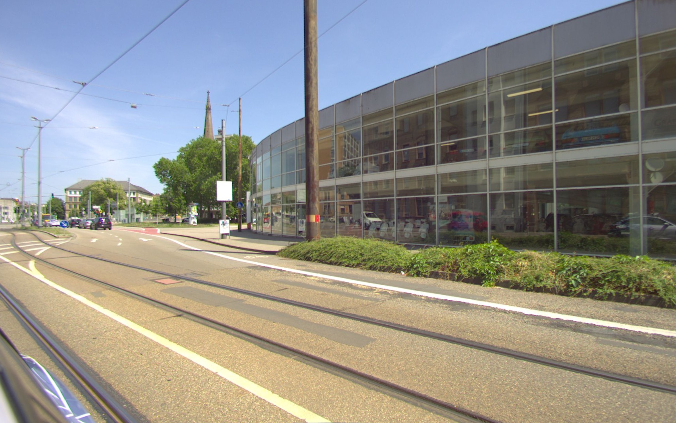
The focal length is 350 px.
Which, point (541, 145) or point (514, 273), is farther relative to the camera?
point (541, 145)

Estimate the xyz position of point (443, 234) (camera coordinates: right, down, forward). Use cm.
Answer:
(448, 93, 1420)

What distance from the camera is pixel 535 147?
1164cm

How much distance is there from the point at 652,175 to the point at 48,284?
52.9ft

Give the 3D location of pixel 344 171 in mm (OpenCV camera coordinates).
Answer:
(701, -2210, 20665)

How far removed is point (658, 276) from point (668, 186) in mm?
4923

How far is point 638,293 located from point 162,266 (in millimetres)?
11606

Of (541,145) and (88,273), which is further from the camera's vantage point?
(541,145)

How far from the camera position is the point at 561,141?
1116 cm

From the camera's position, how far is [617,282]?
243 inches

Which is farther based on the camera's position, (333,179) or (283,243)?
(283,243)

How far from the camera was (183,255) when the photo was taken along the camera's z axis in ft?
48.9

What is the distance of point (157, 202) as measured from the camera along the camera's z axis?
221 ft

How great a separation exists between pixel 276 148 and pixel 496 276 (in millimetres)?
19049

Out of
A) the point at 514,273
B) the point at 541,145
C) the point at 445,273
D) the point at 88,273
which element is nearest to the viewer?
the point at 514,273

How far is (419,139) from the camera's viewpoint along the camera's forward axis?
21.5 meters

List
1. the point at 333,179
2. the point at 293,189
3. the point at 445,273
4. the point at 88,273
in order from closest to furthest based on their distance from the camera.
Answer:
the point at 445,273
the point at 88,273
the point at 333,179
the point at 293,189

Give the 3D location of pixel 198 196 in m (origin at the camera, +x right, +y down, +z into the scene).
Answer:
(-29.39, -3.05, 77.03)

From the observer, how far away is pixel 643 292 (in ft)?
19.2

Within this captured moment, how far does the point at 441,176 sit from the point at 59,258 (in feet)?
50.1

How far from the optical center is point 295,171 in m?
21.7

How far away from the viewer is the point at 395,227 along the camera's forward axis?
1525cm

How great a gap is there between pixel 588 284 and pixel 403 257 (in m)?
4.20
